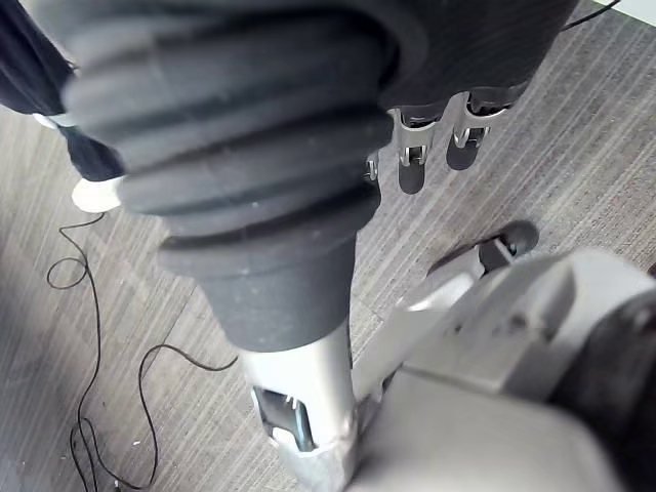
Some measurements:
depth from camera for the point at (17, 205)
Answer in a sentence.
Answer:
The point at (17, 205) lies at roughly 114.5 cm from the camera.
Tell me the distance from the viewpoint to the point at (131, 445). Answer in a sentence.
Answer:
From the viewpoint of this photo, the point at (131, 445) is 86.9 cm away.
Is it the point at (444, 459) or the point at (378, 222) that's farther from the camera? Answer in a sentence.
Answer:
Between the point at (444, 459) and the point at (378, 222), the one lying at greater depth is the point at (378, 222).
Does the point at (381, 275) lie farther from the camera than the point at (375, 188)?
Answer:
Yes.
